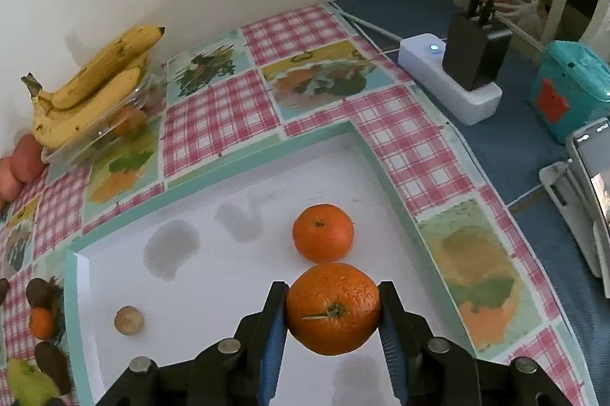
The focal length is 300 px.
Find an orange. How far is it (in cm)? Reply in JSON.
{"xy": [332, 304], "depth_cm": 9.8}
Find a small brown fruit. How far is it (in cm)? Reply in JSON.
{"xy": [130, 321], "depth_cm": 18.0}
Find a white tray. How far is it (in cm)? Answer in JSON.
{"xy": [251, 198], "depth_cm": 23.3}
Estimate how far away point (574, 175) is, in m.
0.194
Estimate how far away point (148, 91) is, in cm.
26.4
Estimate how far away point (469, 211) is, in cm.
21.2
